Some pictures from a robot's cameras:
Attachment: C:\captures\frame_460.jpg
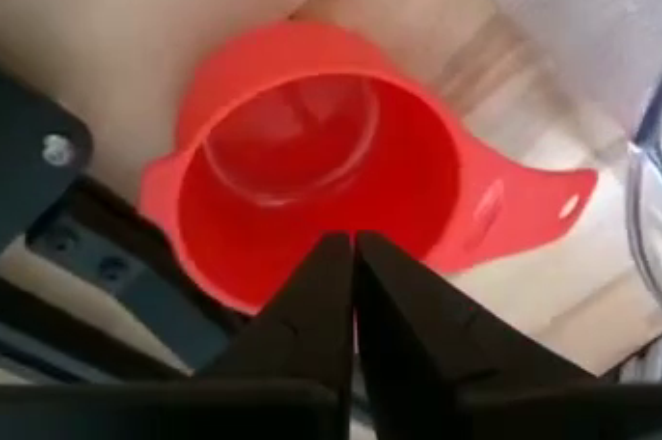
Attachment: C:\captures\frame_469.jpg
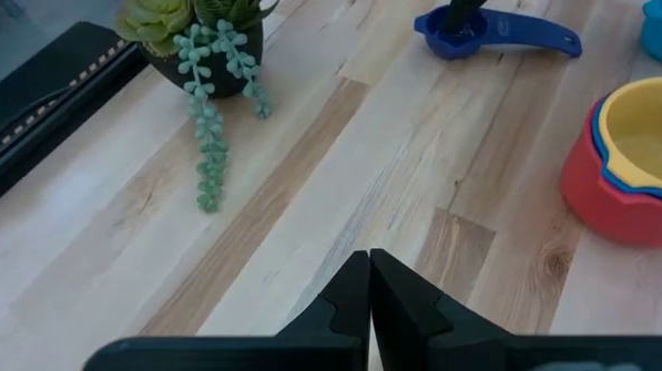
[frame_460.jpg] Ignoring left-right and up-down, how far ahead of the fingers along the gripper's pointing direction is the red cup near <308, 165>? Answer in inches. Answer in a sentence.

Depth-wise, along the approach, the red cup near <308, 165> lies in front of the fingers by 4 inches.

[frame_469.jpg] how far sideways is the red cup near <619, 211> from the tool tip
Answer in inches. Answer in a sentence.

The left-right offset of the red cup near <619, 211> with respect to the end effector is 5 inches to the right.

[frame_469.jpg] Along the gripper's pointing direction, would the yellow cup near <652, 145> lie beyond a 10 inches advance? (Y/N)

N.

